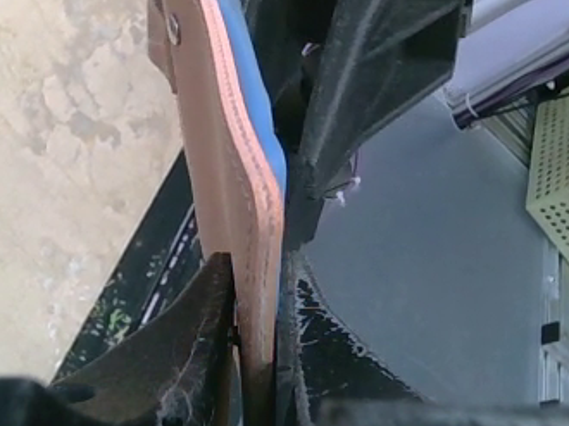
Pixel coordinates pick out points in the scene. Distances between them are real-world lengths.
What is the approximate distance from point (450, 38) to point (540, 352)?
2.587ft

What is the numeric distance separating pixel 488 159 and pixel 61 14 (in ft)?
2.143

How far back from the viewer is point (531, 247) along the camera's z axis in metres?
0.977

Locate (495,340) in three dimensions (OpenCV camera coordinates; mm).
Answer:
(260, 156, 834)

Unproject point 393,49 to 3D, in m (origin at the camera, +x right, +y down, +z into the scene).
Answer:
(0.031, -0.047, 0.188)

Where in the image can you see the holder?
(218, 97)

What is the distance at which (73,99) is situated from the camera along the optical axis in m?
0.573

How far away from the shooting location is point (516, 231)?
37.97 inches

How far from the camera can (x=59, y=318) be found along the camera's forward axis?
1.646 ft

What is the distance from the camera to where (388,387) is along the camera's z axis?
0.258 feet

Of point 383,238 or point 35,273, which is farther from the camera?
point 383,238

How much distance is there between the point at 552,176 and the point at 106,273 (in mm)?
714

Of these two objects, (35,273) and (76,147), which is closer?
(35,273)

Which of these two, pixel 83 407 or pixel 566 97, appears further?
pixel 566 97

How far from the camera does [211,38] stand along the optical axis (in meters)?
0.112

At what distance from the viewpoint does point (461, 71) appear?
95.4 centimetres

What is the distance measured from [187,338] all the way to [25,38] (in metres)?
0.537

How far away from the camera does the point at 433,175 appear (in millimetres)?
879
